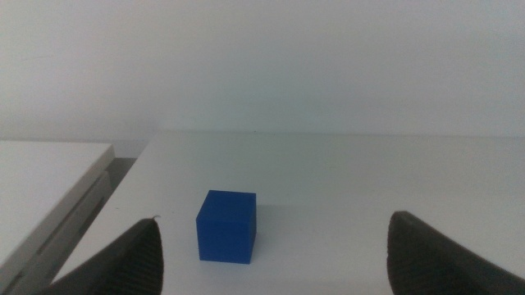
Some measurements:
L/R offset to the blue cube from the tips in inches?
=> left: 1.5 in
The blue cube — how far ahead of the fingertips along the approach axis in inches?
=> 7.6 in
